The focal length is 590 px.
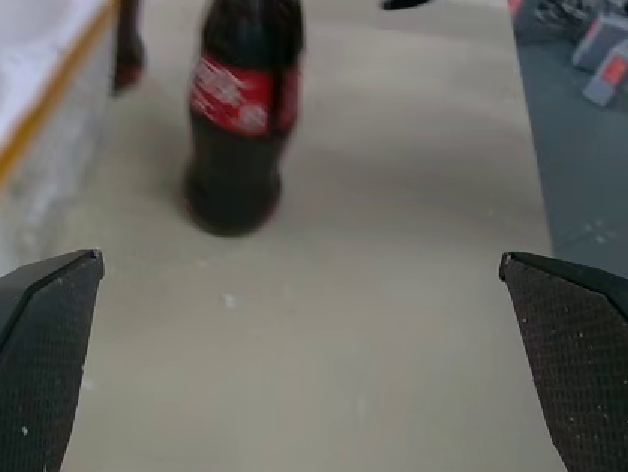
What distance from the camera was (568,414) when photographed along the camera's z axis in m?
0.087

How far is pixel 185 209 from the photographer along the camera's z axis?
1.088 feet

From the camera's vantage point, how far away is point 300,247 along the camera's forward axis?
332 millimetres

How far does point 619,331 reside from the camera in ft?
0.248

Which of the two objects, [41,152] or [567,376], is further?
[41,152]

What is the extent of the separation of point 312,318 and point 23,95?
6.74 inches

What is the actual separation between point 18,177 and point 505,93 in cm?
37.7

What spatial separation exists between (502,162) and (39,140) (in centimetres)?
30.4

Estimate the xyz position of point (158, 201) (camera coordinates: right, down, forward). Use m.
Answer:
(-0.089, -0.020, 0.330)

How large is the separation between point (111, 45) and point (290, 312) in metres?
0.169

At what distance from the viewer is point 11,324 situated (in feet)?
0.217

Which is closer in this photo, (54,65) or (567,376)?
(567,376)

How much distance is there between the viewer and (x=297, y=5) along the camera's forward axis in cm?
25.5

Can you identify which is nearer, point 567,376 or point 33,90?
point 567,376

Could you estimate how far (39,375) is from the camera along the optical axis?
0.071m

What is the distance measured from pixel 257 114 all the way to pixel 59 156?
0.095 metres

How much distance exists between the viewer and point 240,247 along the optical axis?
0.323 metres

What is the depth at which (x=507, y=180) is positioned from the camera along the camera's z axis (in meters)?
0.407

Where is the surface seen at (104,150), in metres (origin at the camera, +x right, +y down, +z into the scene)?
(-0.126, -0.051, 0.345)

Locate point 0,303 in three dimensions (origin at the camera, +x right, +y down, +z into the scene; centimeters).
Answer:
(-3.9, 0.8, 7.0)

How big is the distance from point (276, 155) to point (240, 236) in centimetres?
5.6
